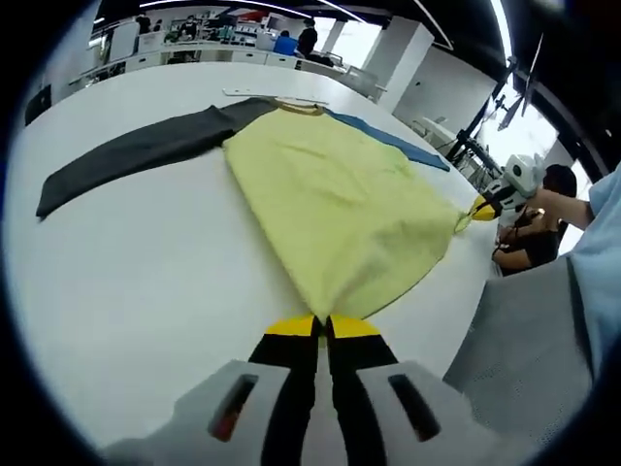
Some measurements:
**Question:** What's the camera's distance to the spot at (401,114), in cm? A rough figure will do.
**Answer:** Approximately 436 cm

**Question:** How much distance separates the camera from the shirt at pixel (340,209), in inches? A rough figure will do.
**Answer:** Approximately 8 in

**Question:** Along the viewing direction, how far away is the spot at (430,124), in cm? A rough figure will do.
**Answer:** Approximately 187 cm

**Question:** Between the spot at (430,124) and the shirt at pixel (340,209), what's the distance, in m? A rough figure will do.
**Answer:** Approximately 2.37 m

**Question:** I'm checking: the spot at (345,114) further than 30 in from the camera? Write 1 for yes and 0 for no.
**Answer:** 0

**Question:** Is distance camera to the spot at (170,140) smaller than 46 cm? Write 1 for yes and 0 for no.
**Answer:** 1

